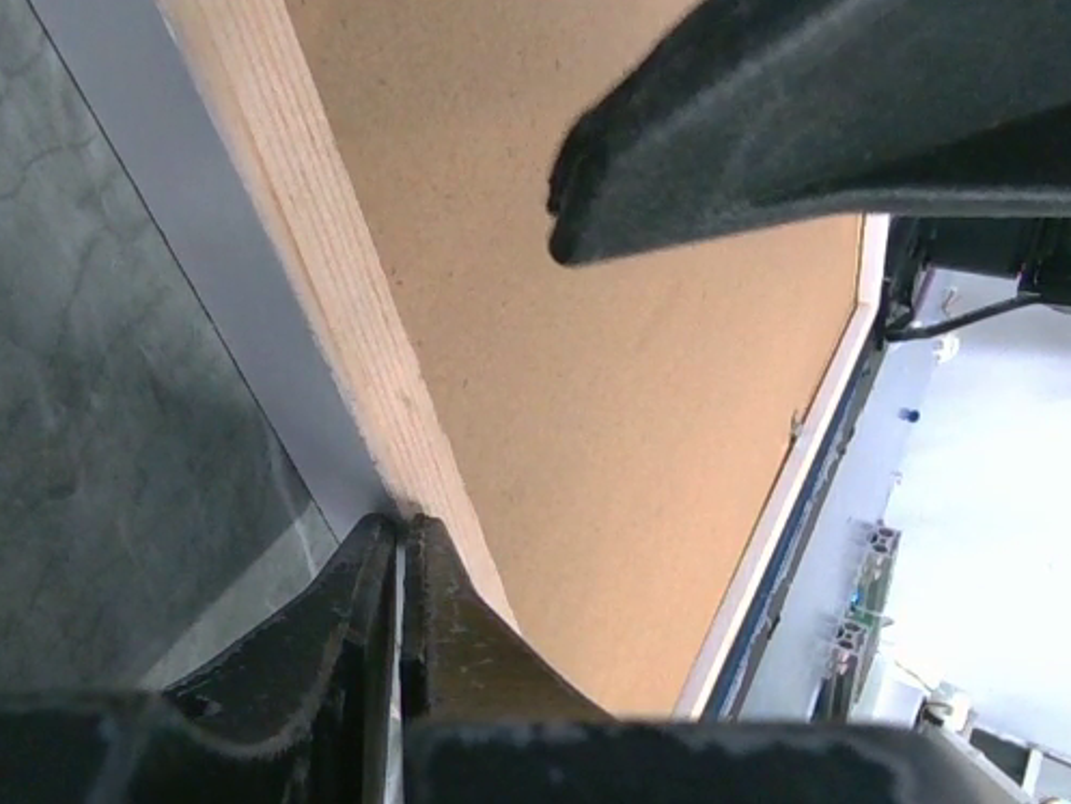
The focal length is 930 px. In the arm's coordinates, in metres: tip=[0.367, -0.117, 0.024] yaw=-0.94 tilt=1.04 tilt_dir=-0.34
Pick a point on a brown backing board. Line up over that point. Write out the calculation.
Brown backing board: at (621, 373)
Where the gripper would land: (324, 503)
Offset right in the picture ~ 0.096 m
Offset up in the picture ~ -0.001 m
Picture right, in the arm's axes = (cos(yaw), sin(yaw)) = (cos(-0.94), sin(-0.94)) = (0.590, -0.808)
Picture up, in the arm's axes = (-sin(yaw), cos(yaw)) = (0.808, 0.590)
Move = offset right * picture right + offset up * picture up = 0.096 * (0.590, -0.808) + (-0.001) * (0.808, 0.590) = (0.056, -0.078) m
Target = tip + move = (0.367, -0.117) + (0.056, -0.078) = (0.423, -0.195) m
Length of the move = sqrt(0.056**2 + (-0.078)**2) = 0.096 m
Lined up before moving (within 0.02 m)? 0.096 >= 0.02, so no
